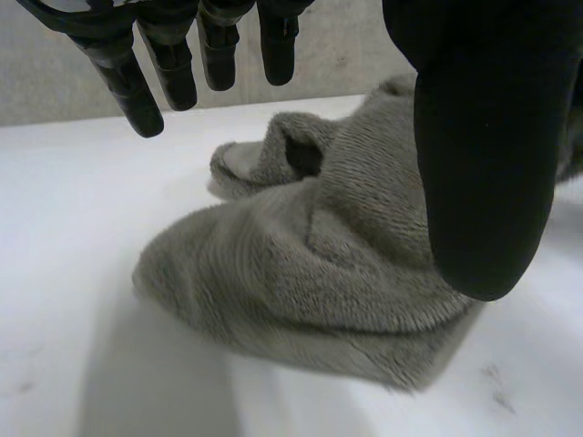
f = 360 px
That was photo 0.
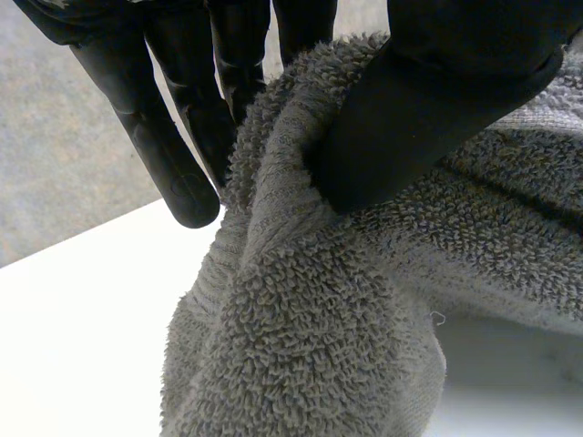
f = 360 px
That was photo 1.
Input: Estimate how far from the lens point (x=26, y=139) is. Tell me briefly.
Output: By my estimate, point (x=26, y=139) is 60.8 cm from the camera.
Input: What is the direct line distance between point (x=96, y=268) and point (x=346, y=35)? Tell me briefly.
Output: distance from point (x=96, y=268) to point (x=346, y=35) is roughly 68.7 cm
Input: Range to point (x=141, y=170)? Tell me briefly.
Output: Looking through the camera, point (x=141, y=170) is about 70.0 cm away.
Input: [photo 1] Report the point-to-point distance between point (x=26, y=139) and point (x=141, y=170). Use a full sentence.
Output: In the real scene, point (x=26, y=139) and point (x=141, y=170) are separated by 18.9 cm, point to point.
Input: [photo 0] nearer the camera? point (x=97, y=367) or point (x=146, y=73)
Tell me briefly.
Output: Depth-wise, of point (x=97, y=367) and point (x=146, y=73), the nearer is point (x=97, y=367).
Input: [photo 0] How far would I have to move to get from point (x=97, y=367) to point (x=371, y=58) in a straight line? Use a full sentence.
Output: Taking depth into account, point (x=97, y=367) and point (x=371, y=58) are 77.7 cm apart.
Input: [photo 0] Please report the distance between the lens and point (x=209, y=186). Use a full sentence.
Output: The estimated depth of point (x=209, y=186) from the camera is 37.6 cm.
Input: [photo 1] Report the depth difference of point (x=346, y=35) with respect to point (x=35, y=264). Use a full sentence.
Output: Seen from the camera, point (x=346, y=35) lies further off than point (x=35, y=264) by about 18.4 cm.
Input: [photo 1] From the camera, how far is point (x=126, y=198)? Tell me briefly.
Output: In camera coordinates, point (x=126, y=198) has a depth of 70.3 cm.
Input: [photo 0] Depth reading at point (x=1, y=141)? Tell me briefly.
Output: The distance between the lens and point (x=1, y=141) is 53.4 cm.
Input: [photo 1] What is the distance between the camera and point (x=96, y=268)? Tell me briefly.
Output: The range from the camera to point (x=96, y=268) is 51.2 cm.
